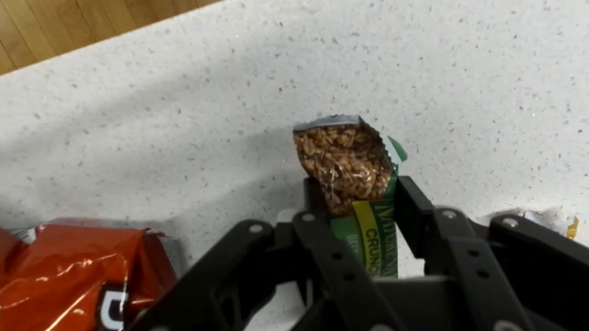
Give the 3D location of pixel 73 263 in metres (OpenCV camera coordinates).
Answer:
(-0.104, 0.047, 0.168)

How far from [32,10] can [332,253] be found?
1.114 metres

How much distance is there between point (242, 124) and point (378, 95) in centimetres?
7.3

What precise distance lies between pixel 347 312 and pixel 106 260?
0.140 m

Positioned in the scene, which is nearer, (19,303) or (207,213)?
(19,303)

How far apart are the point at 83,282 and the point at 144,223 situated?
0.146 feet

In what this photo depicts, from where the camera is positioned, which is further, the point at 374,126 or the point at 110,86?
the point at 374,126

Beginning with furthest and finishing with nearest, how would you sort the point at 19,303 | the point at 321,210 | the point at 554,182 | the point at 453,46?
1. the point at 554,182
2. the point at 453,46
3. the point at 19,303
4. the point at 321,210

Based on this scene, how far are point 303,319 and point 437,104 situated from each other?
151 millimetres

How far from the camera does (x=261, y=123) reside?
0.613ft

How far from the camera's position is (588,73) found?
0.656 feet

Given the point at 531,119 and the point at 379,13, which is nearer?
the point at 379,13

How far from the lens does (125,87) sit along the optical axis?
0.173 metres

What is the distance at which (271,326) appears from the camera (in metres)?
0.239

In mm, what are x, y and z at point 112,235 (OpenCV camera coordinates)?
(-94, 36, 183)

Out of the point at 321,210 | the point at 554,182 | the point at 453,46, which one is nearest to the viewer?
the point at 321,210

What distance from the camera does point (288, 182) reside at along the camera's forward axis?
20.1 centimetres

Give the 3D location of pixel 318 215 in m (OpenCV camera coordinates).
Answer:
(0.009, 0.018, 0.129)

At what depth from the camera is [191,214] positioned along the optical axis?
0.203 metres

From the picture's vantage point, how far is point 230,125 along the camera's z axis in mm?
186

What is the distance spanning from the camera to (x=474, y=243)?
0.104 m

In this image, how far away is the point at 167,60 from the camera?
17.1 cm

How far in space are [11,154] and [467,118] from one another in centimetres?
24.3
